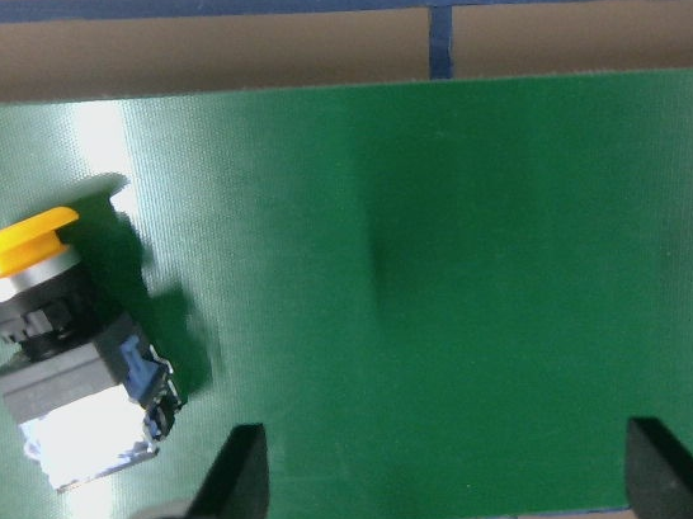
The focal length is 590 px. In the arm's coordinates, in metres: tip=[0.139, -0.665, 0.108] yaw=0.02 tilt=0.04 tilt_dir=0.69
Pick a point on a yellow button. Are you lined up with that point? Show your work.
Yellow button: at (24, 244)
Going straight down, the gripper lands at: (430, 378)
Offset right in the image ~ -0.120 m
Offset up in the image ~ 0.052 m
Image right, in the arm's axes = (cos(yaw), sin(yaw)) = (cos(0.02), sin(0.02)) = (1.000, 0.020)
Image up, in the arm's axes = (-sin(yaw), cos(yaw)) = (-0.020, 1.000)
Move = offset right * image right + offset up * image up = -0.120 * (1.000, 0.020) + 0.052 * (-0.020, 1.000) = (-0.121, 0.050) m
Goal = tip + move = (0.139, -0.665) + (-0.121, 0.050) = (0.018, -0.615) m
Distance to move = sqrt((-0.121)**2 + 0.050**2) = 0.131 m
Lined up (within 0.02 m)? 0.131 >= 0.02, so no
